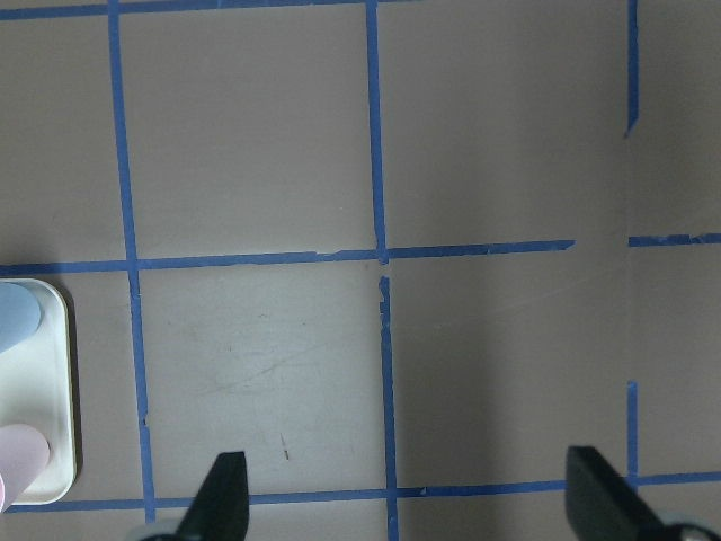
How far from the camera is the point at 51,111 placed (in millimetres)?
488

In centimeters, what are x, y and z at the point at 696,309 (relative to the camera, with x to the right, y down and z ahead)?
(32.6, 3.9, 51.0)

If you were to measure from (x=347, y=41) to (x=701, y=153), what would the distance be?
1.163 feet

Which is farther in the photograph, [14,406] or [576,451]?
[14,406]

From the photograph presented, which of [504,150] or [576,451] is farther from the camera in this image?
[504,150]

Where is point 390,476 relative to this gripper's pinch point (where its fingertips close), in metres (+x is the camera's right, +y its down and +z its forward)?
(0.013, 0.148, 0.360)

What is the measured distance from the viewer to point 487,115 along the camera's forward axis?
19.42 inches

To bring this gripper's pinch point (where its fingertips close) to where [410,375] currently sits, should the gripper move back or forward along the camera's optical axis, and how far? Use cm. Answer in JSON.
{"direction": "forward", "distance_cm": 35.2}

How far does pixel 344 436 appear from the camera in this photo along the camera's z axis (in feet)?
1.696

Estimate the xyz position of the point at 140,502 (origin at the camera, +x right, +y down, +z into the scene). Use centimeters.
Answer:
(-22.5, 23.3, 52.0)

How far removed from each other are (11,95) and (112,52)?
10.3cm

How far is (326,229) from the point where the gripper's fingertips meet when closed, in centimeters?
35.7

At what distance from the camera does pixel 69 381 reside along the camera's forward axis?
1.655 feet

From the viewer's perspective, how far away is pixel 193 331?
1.663 feet

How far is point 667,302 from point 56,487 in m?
0.628

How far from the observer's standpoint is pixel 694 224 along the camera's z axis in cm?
50.4

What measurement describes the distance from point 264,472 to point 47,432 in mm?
215

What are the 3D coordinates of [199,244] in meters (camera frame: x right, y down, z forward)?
(-0.159, -0.025, 0.500)

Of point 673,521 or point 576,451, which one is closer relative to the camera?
point 576,451

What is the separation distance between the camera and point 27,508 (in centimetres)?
52.0

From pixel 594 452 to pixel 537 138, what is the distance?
410mm

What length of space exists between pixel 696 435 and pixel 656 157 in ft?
0.920

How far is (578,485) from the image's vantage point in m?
0.137

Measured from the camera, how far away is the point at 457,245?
503 millimetres

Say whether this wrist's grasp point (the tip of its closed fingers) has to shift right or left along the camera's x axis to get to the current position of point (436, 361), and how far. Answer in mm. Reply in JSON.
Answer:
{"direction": "right", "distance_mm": 58}
